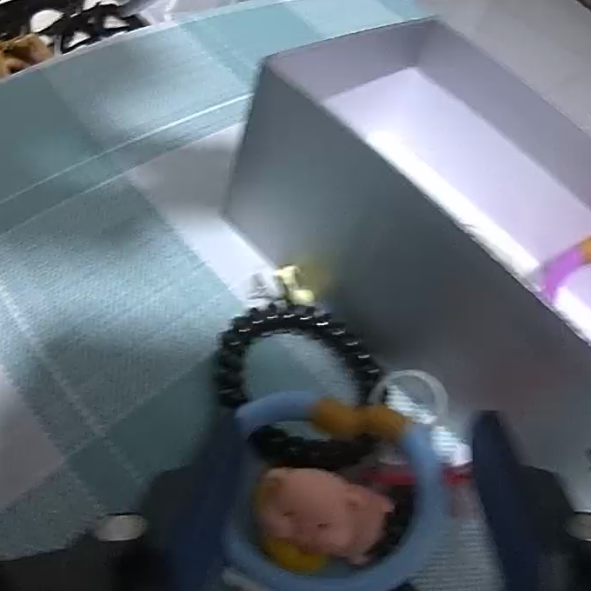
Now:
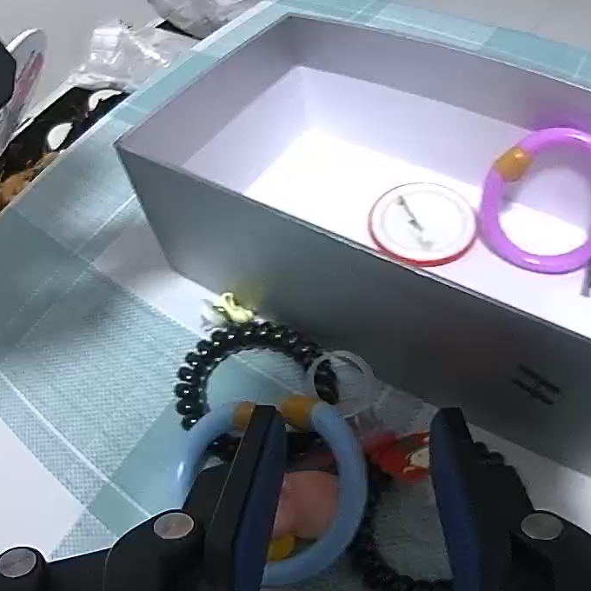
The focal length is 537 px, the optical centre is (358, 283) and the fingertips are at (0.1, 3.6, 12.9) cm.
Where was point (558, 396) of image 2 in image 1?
out of view
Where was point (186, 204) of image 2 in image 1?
[302, 146]
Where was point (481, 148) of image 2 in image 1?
[552, 221]
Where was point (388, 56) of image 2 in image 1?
[504, 97]
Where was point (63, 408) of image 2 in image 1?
[57, 328]
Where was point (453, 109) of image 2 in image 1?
[542, 173]
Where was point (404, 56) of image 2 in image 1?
[519, 105]
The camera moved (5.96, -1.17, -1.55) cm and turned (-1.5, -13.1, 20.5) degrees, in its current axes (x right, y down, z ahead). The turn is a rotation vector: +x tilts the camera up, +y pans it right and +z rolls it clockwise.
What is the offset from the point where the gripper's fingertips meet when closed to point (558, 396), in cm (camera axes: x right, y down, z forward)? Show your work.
In image 1: out of view, so can't triangulate
Depth ~ 12.1 cm
Right of the camera ~ 4.8 cm
Down from the camera ~ 2.7 cm
Offset = (right, down, depth) - fingertips = (4.8, 2.7, 12.1) - (0.1, 3.6, 12.9) = (4.7, -0.9, -0.8) cm
Between the fingers? maybe
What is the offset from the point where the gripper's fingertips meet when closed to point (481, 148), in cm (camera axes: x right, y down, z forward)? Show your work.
In image 1: (552, 221)
Lens distortion: small
Corrected for the turn = (552, 221) rotated by (1.5, 13.1, -20.5) degrees = (662, 104)
Shift in x = 662 - 481 = 181 px
Pixels from centre = 662 - 358 = 304 px
Depth = (focal length * move right - pixels from centre * move ahead) / shift = (537 * 5.96 - 304 * (-1.55)) / 181 = (3200.52 - (-471.2)) / 181 = 3671.72 / 181 = 20.3 cm
Right of the camera ~ 4.8 cm
Down from the camera ~ -5.3 cm
Offset = (right, down, depth) - fingertips = (4.8, -5.3, 20.3) - (0.1, 3.6, 12.9) = (4.7, -8.9, 7.4) cm
Between the fingers? no
